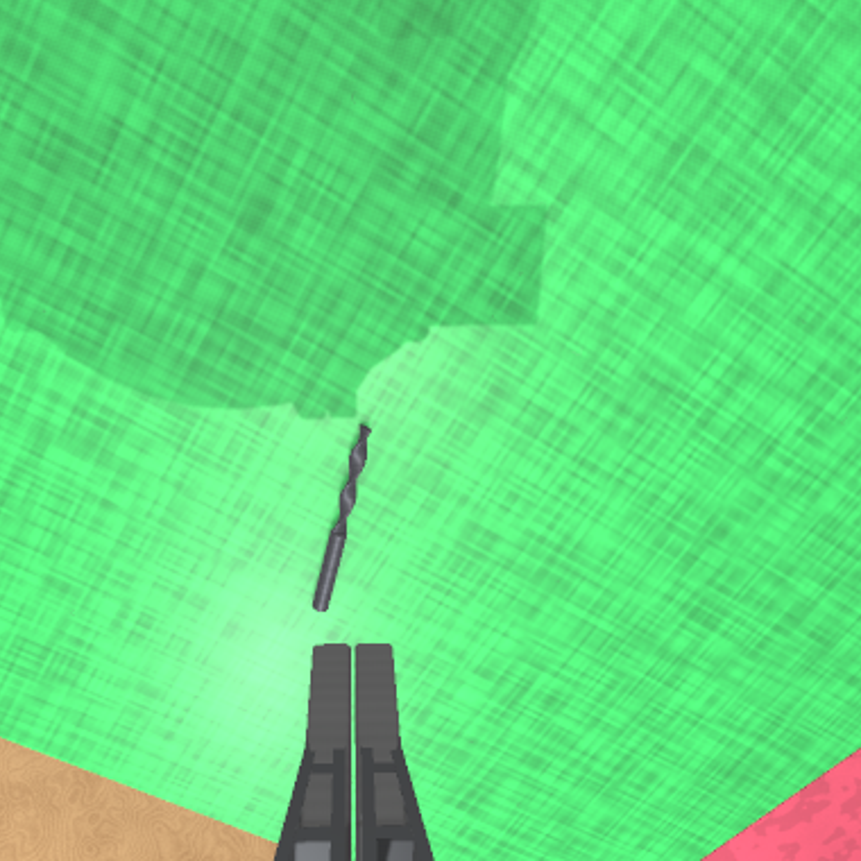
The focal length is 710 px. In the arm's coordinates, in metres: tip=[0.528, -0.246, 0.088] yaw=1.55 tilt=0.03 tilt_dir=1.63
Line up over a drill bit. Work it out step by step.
Drill bit: at (341, 524)
Spot straight below the gripper: (341, 456)
Offset right in the image ≈ -0.001 m
Offset up in the image ≈ -0.020 m
Image right, in the arm's axes = (cos(yaw), sin(yaw)) = (cos(1.55), sin(1.55)) = (0.021, 1.000)
Image up, in the arm's axes = (-sin(yaw), cos(yaw)) = (-1.000, 0.021)
Move = offset right × image right + offset up × image up = -0.001 × (0.021, 1.000) + (-0.020) × (-1.000, 0.021) = (0.020, -0.001) m
Target = tip + move = (0.528, -0.246) + (0.020, -0.001) = (0.548, -0.247) m
Distance to move = √(0.020² + (-0.001)²) = 0.02002 m
Lined up before the move (within 0.02 m)? 0.02002 ≥ 0.02, so no
